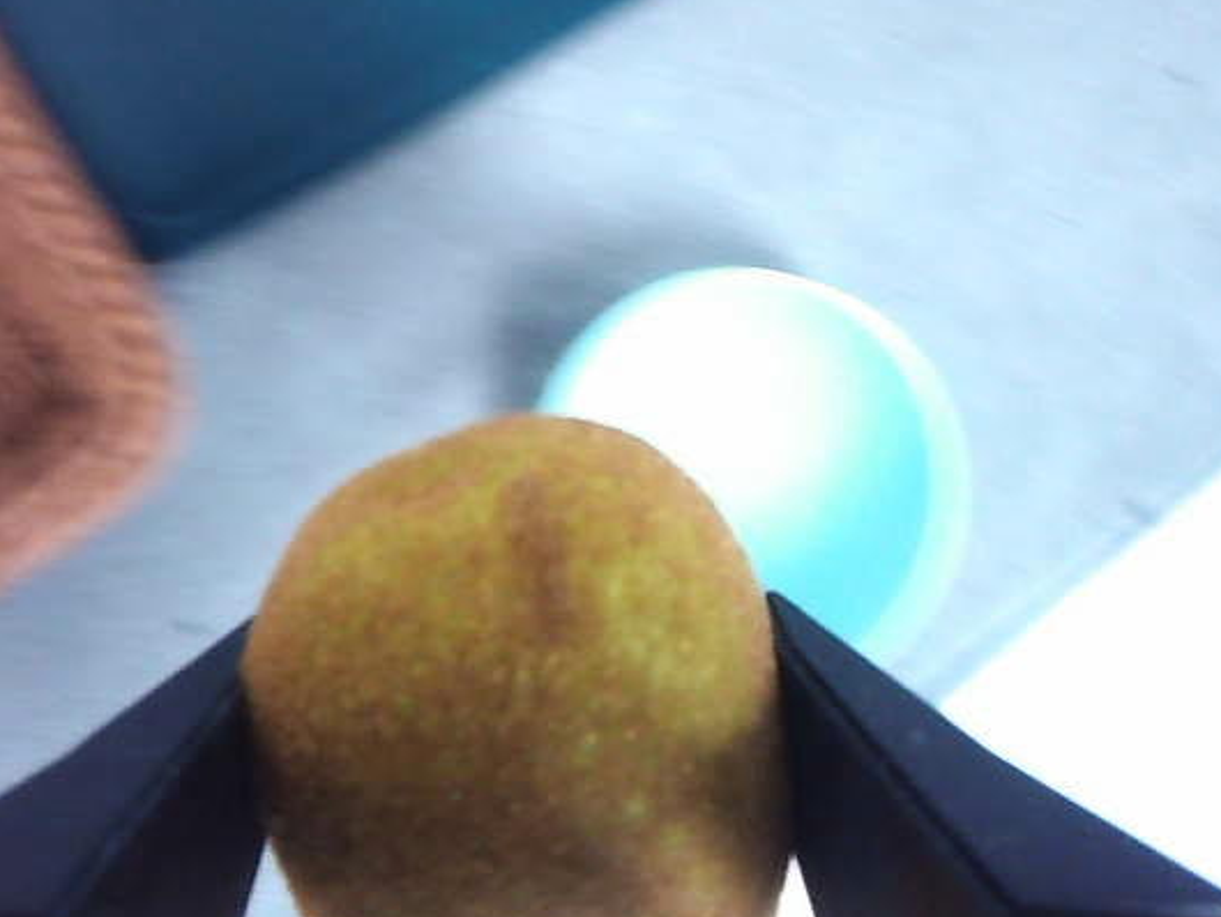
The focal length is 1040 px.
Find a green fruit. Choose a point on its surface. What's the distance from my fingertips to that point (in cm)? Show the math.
Where the fingertips would meet: at (536, 628), depth ≈ 12.3 cm
Green fruit: at (507, 669), depth ≈ 8.3 cm
Ahead = object depth - fingertip depth = 8.3 - 12.3 = -4.0 cm
Right of the fingertips ≈ -0.3 cm
Down from the fingertips ≈ -0.6 cm
Straight-line distance = √(ahead² + right² + down²) = √((-4.0)² + (-0.3)² + (-0.6)²) = 4.1 cm
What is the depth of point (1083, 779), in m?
0.357
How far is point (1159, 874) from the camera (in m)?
0.070
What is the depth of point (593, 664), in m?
0.083
